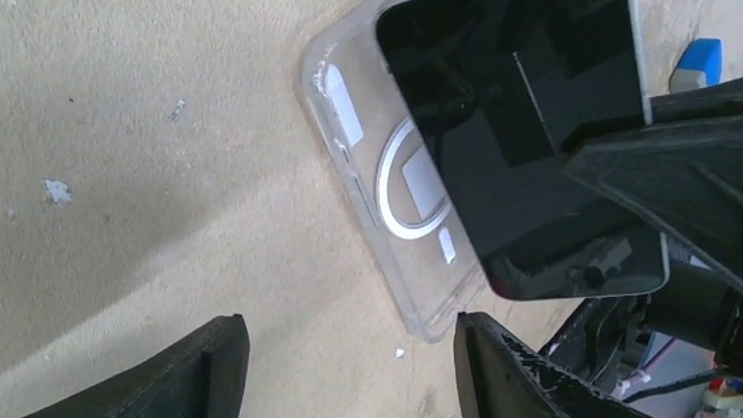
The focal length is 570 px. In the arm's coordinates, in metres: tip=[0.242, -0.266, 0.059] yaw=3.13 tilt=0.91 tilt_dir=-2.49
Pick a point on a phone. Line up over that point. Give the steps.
Phone: pixel (509, 37)
Spot straight below the gripper: (240, 269)
Gap right in the image ≈ 0.054 m
Gap up in the image ≈ 0.071 m
Image right, in the arm's axes = (cos(yaw), sin(yaw)) = (cos(3.13), sin(3.13)) = (-1.000, 0.012)
Image up, in the arm's axes = (-sin(yaw), cos(yaw)) = (-0.012, -1.000)
Move = gap right * image right + gap up * image up = 0.054 * (-1.000, 0.012) + 0.071 * (-0.012, -1.000) = (-0.055, -0.070) m
Goal = tip + move = (0.242, -0.266) + (-0.055, -0.070) = (0.187, -0.336) m
Length of the move = sqrt((-0.055)^2 + (-0.070)^2) = 0.089 m
Lined up to begin with (within 0.02 m)? 0.089 >= 0.02, so no
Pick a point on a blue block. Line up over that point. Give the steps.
Blue block: pixel (701, 57)
Spot straight below the gripper: (240, 269)
Gap right in the image ≈ 0.386 m
Gap up in the image ≈ 0.058 m
Image right, in the arm's axes = (cos(yaw), sin(yaw)) = (cos(3.13), sin(3.13)) = (-1.000, 0.012)
Image up, in the arm's axes = (-sin(yaw), cos(yaw)) = (-0.012, -1.000)
Move = gap right * image right + gap up * image up = 0.386 * (-1.000, 0.012) + 0.058 * (-0.012, -1.000) = (-0.387, -0.053) m
Goal = tip + move = (0.242, -0.266) + (-0.387, -0.053) = (-0.145, -0.319) m
Length of the move = sqrt((-0.387)^2 + (-0.053)^2) = 0.391 m
Lined up to begin with (within 0.02 m)? 0.391 >= 0.02, so no
